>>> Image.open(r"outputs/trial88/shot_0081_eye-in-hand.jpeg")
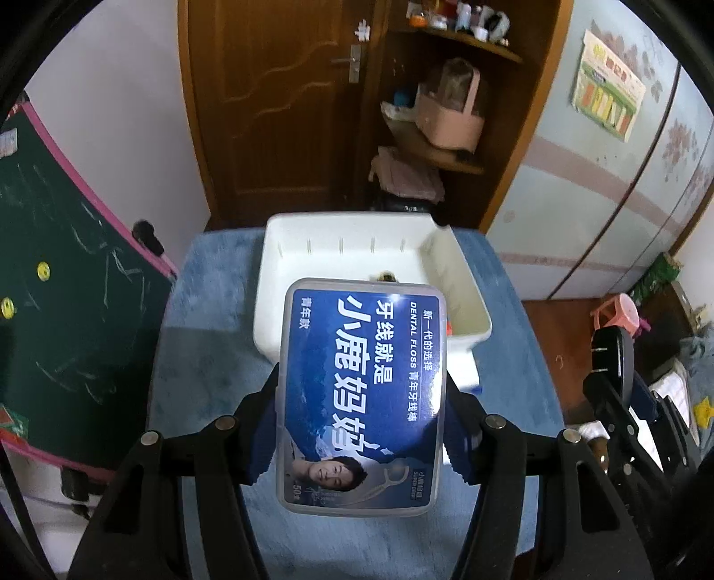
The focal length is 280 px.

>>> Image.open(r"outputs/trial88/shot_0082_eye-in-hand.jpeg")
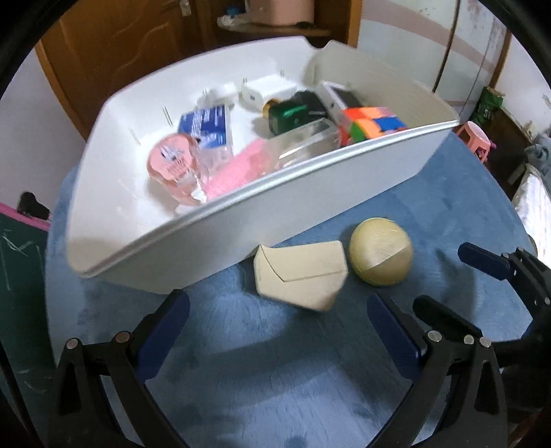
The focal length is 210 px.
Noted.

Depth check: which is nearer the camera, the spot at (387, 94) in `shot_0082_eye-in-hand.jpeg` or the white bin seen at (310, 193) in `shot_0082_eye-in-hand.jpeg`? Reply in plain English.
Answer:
The white bin seen at (310, 193) in `shot_0082_eye-in-hand.jpeg` is closer.
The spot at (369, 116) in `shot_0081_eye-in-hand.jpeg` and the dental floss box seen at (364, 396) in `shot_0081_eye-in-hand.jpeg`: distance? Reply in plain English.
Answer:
About 1301 millimetres.
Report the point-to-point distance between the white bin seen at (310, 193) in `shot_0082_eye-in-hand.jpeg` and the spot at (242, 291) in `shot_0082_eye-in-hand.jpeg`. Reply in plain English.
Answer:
That's roughly 84 millimetres.
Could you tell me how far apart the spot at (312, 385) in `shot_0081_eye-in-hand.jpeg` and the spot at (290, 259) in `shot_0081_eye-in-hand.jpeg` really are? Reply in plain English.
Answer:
Just about 422 millimetres.
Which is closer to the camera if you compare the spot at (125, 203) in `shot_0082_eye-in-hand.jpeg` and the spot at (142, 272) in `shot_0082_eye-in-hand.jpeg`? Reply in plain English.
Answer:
Pretty sure it's the spot at (142, 272) in `shot_0082_eye-in-hand.jpeg`.
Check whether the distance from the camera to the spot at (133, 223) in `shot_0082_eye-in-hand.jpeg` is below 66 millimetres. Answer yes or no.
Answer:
No.
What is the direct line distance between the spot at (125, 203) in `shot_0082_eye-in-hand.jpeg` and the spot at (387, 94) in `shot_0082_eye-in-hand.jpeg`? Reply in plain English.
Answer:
Looks like 295 millimetres.
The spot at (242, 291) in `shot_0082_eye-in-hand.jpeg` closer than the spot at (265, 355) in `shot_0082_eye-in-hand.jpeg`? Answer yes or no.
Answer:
No.
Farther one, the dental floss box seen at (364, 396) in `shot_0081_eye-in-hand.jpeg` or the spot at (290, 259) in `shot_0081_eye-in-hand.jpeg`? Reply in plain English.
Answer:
The spot at (290, 259) in `shot_0081_eye-in-hand.jpeg` is more distant.
